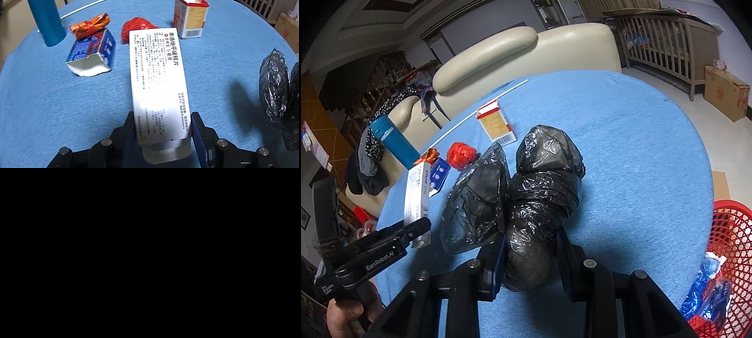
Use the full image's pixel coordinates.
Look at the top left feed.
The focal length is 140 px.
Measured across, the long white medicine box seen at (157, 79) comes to 43 mm.
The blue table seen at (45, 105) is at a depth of 174 mm.
